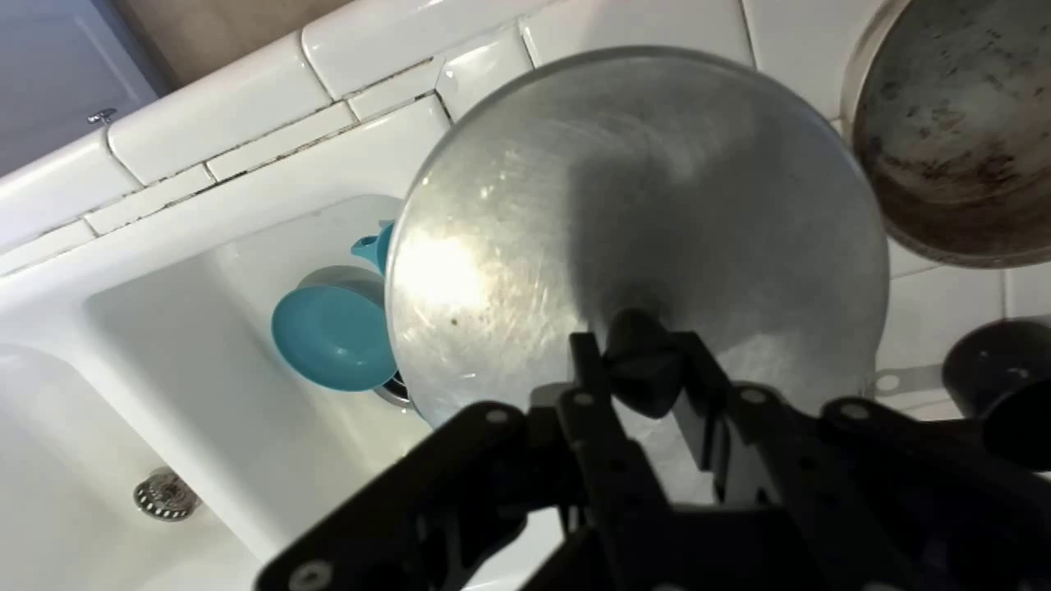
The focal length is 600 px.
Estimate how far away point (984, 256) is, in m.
0.303
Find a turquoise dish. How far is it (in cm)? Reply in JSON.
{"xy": [332, 337], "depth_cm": 66.5}
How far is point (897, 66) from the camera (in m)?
0.310
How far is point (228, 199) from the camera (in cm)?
39.0
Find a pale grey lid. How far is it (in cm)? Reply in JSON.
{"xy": [633, 221], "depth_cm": 16.7}
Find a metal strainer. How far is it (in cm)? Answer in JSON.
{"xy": [166, 496], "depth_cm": 83.3}
